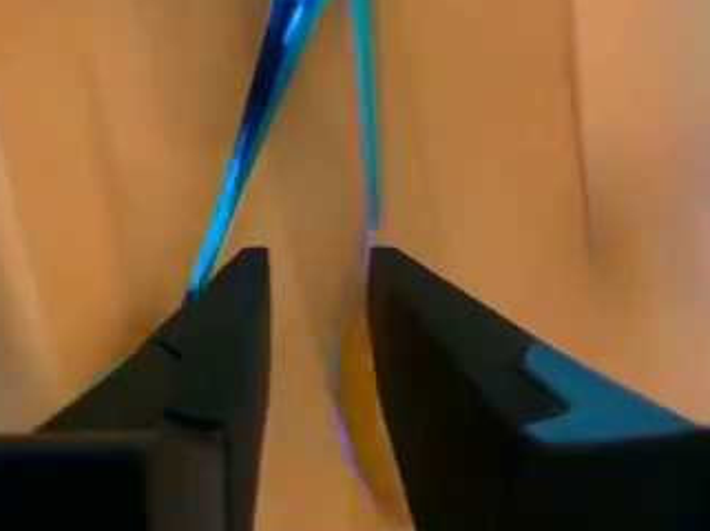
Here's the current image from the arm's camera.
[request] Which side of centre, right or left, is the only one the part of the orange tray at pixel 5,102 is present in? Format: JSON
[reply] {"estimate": "left"}
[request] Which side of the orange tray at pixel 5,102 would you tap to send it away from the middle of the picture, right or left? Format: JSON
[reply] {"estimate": "right"}
